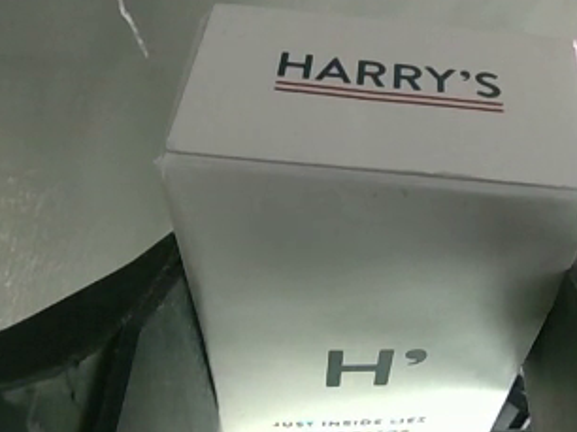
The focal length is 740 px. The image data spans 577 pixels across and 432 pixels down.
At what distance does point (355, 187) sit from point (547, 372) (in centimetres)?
4.8

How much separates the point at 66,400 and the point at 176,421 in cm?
3.7

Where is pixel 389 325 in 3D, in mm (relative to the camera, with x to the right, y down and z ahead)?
(15, 16, 113)

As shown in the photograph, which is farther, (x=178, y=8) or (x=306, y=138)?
(x=178, y=8)

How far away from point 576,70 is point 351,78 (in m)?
0.033

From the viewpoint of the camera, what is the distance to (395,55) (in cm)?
9.9

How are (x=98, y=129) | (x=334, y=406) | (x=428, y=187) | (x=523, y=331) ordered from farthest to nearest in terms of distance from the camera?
(x=98, y=129) → (x=334, y=406) → (x=523, y=331) → (x=428, y=187)

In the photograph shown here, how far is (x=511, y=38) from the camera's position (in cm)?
10.3

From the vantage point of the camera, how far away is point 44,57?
18.6 cm

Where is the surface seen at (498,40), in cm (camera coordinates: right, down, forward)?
(3.0, -2.5, 10.2)

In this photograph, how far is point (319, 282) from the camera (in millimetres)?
105

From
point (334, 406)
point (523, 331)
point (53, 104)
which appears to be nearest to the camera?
point (523, 331)

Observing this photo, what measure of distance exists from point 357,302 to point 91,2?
0.386 ft

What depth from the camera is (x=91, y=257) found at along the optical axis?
255 mm

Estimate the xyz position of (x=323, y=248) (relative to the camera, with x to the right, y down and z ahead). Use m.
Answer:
(0.005, 0.004, 0.098)

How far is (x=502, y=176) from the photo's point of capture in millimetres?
87

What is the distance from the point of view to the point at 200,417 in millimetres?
122

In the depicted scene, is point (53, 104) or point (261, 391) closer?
point (261, 391)

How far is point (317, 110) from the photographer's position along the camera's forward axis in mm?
92

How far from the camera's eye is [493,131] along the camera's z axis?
9.1 centimetres

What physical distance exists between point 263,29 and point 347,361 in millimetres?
55

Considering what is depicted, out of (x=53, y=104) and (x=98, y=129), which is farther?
(x=98, y=129)

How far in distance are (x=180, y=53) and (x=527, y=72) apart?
0.146 meters
